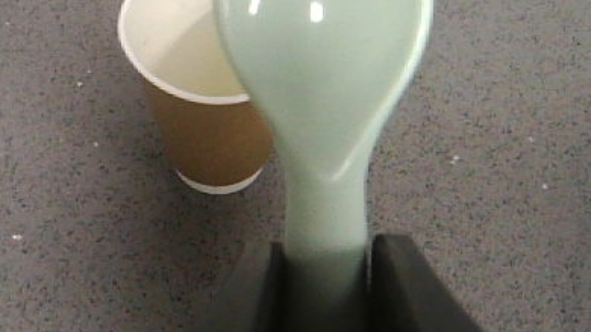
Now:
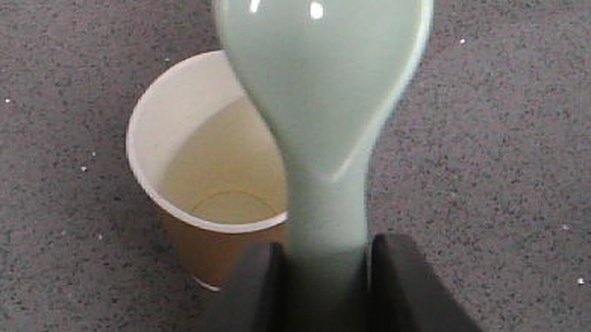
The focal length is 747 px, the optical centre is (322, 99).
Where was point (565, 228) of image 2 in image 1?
[531, 140]
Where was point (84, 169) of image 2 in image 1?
[79, 84]
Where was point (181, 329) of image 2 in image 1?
[171, 225]
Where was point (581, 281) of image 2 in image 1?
[545, 186]
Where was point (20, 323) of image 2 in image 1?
[21, 218]
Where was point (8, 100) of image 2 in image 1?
[8, 23]
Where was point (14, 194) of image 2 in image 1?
[14, 106]
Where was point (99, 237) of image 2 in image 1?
[94, 144]
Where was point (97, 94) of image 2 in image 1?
[92, 19]
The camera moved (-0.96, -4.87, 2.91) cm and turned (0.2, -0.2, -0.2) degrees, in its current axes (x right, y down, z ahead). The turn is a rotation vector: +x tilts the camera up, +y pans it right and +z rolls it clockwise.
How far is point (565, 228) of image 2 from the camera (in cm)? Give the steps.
Same point in image 1: (531, 140)
Lens distortion: small
Corrected for the turn = (531, 140) rotated by (-0.2, 0.2, 0.2) degrees = (534, 143)
Disparity in y = 143 - 228 = -85 px
Pixels from centre = 143 - 99 = 44 px
Depth = (focal length * move down - pixels from centre * move ahead) / disparity = (747 * (-4.87) - 44 * 2.91) / (-85) = (-3637.89 - 128.04) / (-85) = -3765.93 / (-85) = 44.3 cm
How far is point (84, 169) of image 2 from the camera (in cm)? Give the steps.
Same point in image 1: (79, 84)
Lens distortion: small
Corrected for the turn = (79, 84) rotated by (-0.2, 0.2, 0.2) degrees = (82, 86)
Disparity in y = 86 - 169 = -83 px
Pixels from centre = 86 - 99 = -13 px
Depth = (focal length * move down - pixels from centre * move ahead) / disparity = (747 * (-4.87) - (-13) * 2.91) / (-83) = (-3637.89 - (-37.83)) / (-83) = -3600.06 / (-83) = 43.4 cm
